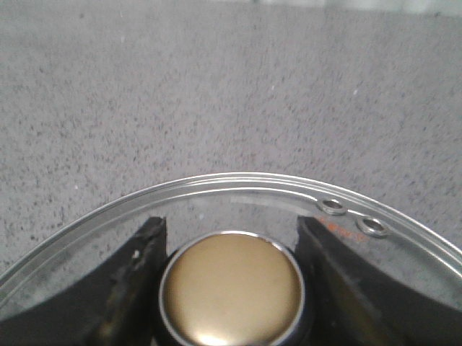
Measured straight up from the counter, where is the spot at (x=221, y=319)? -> 0.089 metres
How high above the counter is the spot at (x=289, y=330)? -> 0.090 metres
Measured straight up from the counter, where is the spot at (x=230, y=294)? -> 0.088 metres
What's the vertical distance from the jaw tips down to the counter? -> 0.074 metres
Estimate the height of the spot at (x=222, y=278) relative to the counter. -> 0.088 metres
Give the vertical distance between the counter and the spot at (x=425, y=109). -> 0.000 metres
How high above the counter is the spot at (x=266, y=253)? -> 0.087 metres
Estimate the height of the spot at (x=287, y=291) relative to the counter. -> 0.088 metres
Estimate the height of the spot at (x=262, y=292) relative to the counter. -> 0.088 metres
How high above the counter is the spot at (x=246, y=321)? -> 0.090 metres
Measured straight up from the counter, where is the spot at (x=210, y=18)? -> 0.000 metres
